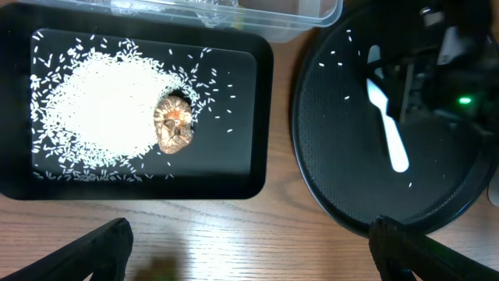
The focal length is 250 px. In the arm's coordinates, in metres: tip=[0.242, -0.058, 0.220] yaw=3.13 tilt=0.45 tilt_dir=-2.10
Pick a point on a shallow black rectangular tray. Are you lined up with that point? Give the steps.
Shallow black rectangular tray: at (219, 166)
Where the gripper would land: (208, 154)
Offset right in the image ~ 0.013 m
Offset up in the image ~ -0.016 m
Image right, in the arm's axes = (cos(yaw), sin(yaw)) = (cos(3.13), sin(3.13)) = (-1.000, 0.012)
Image up, in the arm's axes = (-sin(yaw), cos(yaw)) = (-0.012, -1.000)
Move = offset right * image right + offset up * image up = 0.013 * (-1.000, 0.012) + (-0.016) * (-0.012, -1.000) = (-0.013, 0.016) m
Target = tip + move = (0.242, -0.058) + (-0.013, 0.016) = (0.229, -0.042) m
Distance to move = sqrt((-0.013)**2 + 0.016**2) = 0.021 m
Lined up (within 0.02 m)? 0.021 >= 0.02, so no
